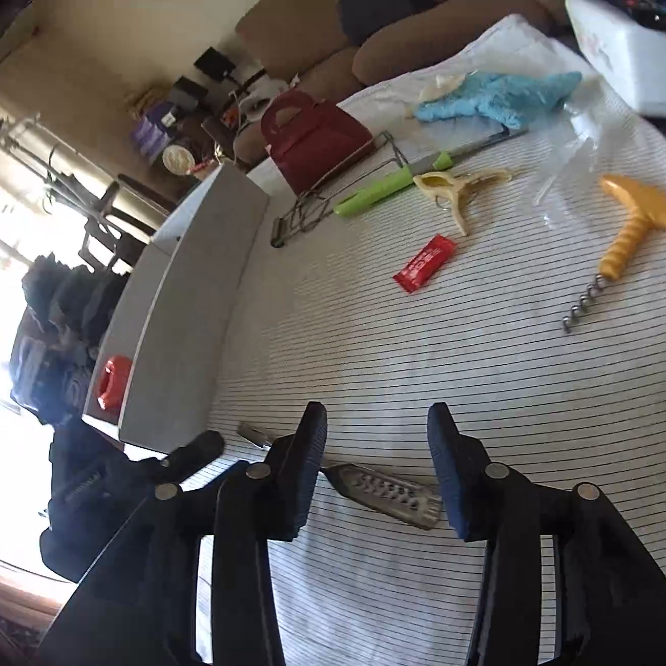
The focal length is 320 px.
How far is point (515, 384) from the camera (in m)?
0.15
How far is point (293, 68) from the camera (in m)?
1.14
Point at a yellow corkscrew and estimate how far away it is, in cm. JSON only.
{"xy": [632, 231], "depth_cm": 13.0}
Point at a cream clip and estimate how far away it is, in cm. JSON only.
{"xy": [458, 187], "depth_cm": 22.2}
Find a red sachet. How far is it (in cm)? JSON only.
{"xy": [425, 263], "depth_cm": 21.5}
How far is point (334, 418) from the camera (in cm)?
21.1
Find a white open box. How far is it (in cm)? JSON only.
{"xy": [192, 308], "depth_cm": 31.9}
